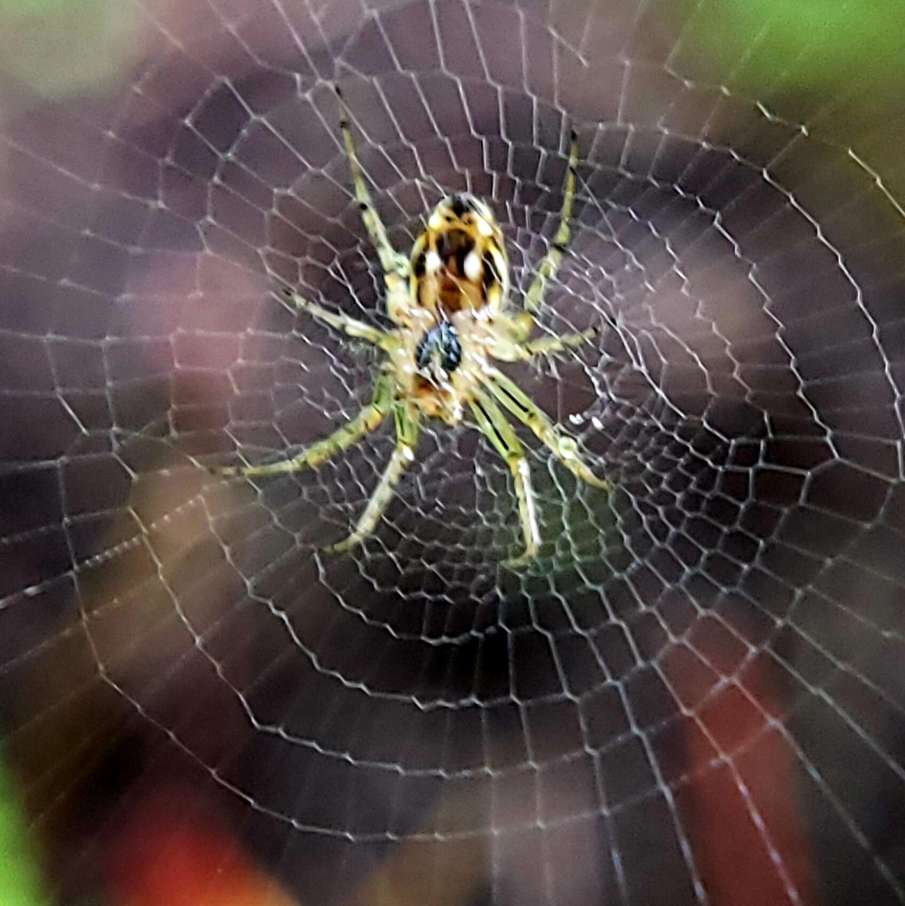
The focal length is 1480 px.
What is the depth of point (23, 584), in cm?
5.4
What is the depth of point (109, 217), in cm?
5.6
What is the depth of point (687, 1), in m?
0.056
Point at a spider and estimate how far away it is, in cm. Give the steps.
Location: (448, 347)
Edges: (358, 543), (466, 195)
Apparent size = sqrt((466 - 358)^2 + (543 - 195)^2) = 364 px
Actual size ≈ 1.4 cm
Distance from the camera = focal length * actual size / apparent size = 1480 * 1.4 / 364 = 5.7 cm
